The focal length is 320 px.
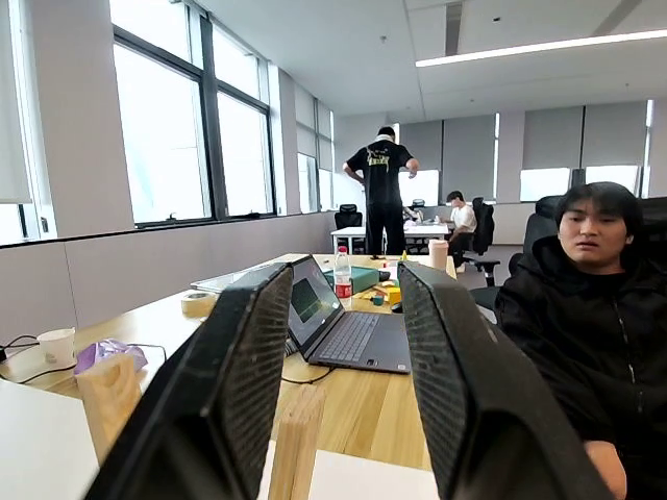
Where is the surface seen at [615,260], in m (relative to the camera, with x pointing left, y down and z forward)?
(-0.733, 0.008, 0.849)

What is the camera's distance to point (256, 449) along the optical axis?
0.070 meters

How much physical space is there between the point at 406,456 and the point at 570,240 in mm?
761

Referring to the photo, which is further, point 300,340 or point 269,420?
point 300,340

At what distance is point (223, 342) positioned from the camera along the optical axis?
6.1 centimetres

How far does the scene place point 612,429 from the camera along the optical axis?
71.7cm

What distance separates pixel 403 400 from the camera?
627 millimetres

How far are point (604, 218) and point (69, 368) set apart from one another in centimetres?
142.1

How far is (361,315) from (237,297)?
3.496ft

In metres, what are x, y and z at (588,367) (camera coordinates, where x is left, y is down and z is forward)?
(-0.620, 0.275, 0.798)

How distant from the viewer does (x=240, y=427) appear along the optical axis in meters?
0.062

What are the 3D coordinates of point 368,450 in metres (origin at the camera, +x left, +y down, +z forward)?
(-0.042, 0.308, 0.508)

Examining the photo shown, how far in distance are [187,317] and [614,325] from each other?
1316 mm

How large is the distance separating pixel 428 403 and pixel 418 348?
0.041 ft

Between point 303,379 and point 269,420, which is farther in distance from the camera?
point 303,379

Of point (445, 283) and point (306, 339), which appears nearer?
point (445, 283)

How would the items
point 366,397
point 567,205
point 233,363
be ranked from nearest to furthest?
point 233,363 → point 366,397 → point 567,205

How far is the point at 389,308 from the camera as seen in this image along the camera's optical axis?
1177 mm

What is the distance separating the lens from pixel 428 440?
0.072m

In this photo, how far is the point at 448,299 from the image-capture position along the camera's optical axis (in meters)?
0.069

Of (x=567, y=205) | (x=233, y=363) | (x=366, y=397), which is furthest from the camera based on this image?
(x=567, y=205)

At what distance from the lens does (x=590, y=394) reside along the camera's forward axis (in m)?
0.761

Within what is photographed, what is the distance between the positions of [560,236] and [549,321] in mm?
248
